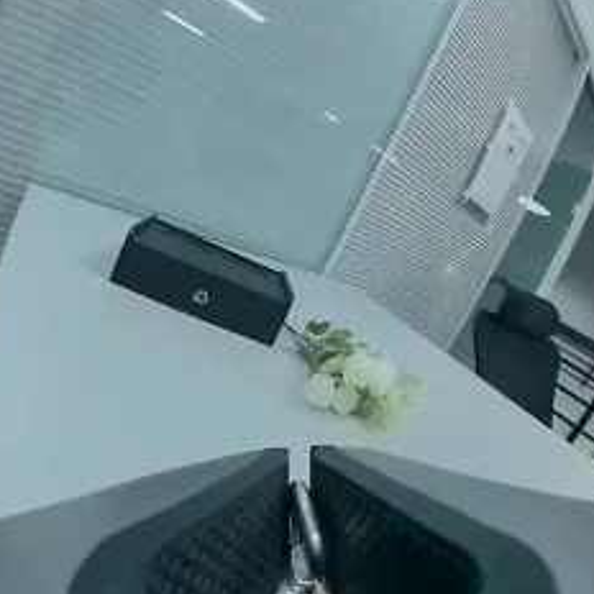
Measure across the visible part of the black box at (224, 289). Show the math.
Actual size ≈ 23.6 cm
Edges: (124, 246), (286, 316)
Size in pixels = √((286 − 124)² + (316 − 246)²) = 176 px
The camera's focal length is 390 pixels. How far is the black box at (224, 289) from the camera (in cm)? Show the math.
Distance = focal length × actual size / size in pixels = 390 × 23.6 / 176 = 52.3 cm
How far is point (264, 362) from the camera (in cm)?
48.6
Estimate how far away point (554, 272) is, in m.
2.569
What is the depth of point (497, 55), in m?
1.326
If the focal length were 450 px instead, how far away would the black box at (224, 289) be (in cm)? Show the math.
Distance = focal length × actual size / size in pixels = 450 × 23.6 / 176 = 60.3 cm
